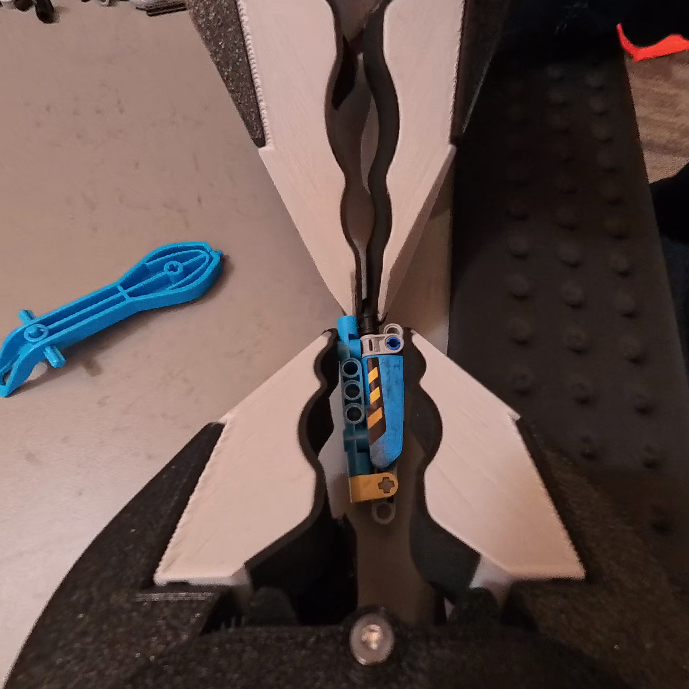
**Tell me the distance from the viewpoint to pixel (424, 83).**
~12.5 cm

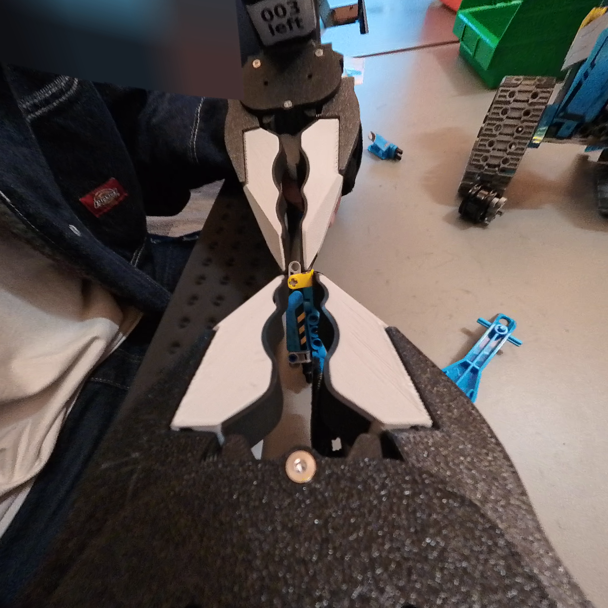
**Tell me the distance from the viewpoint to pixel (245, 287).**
~21.6 cm

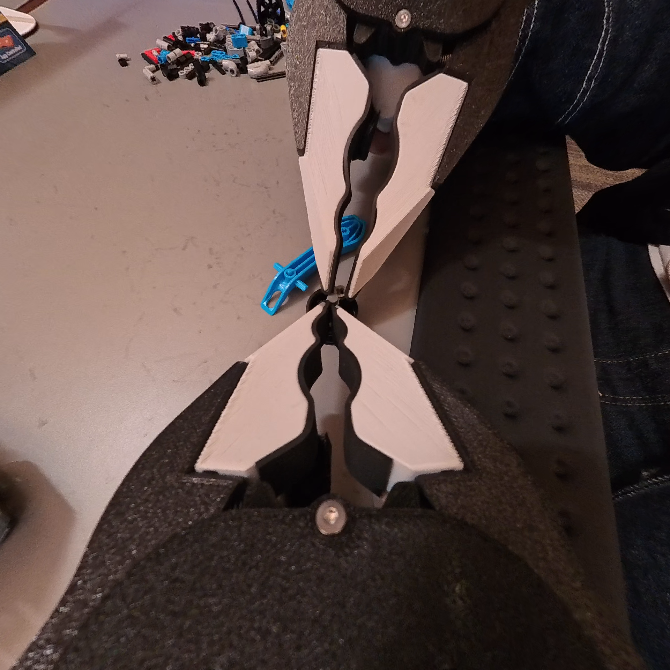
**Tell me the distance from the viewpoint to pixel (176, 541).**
~4.8 cm

